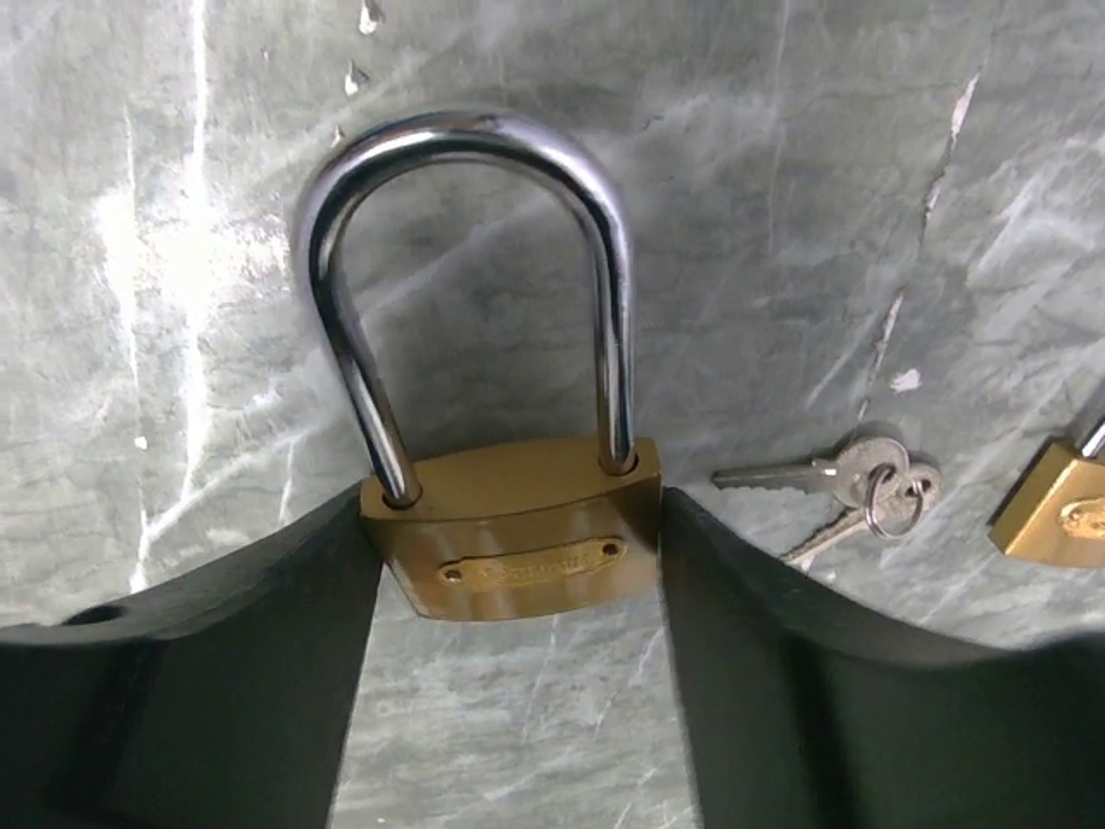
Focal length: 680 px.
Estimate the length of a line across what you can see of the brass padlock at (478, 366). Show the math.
True size ~ 4.8 cm
Edges: (350, 398), (632, 328)
Size in the image = sqrt((632 - 350)**2 + (398 - 328)**2) = 291 px
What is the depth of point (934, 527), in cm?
17.6
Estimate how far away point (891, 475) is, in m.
0.16
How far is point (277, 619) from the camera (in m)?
0.09
